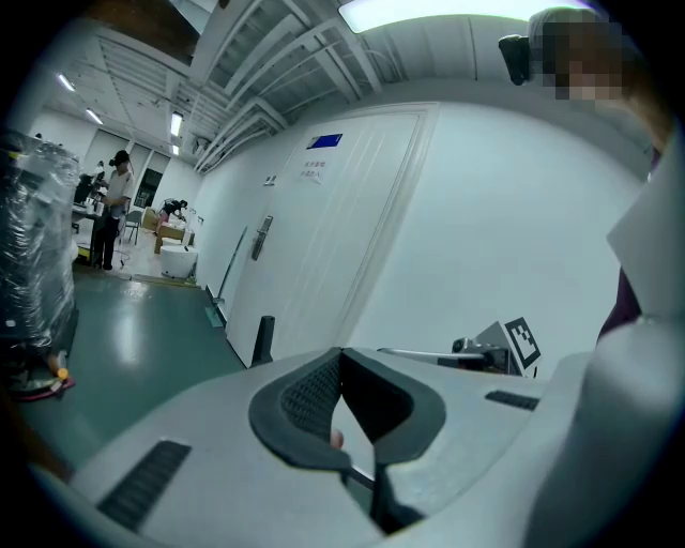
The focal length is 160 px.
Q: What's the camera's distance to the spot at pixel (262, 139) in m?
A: 1.75 metres
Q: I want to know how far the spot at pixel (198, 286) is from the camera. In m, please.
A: 1.92 metres
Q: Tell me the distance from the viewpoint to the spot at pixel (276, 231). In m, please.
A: 1.04 metres
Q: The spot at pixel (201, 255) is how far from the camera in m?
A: 2.10 metres
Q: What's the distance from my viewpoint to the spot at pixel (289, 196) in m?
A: 1.04 metres
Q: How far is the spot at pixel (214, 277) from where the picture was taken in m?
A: 1.60 metres
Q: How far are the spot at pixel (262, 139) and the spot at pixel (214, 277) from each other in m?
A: 1.97 metres
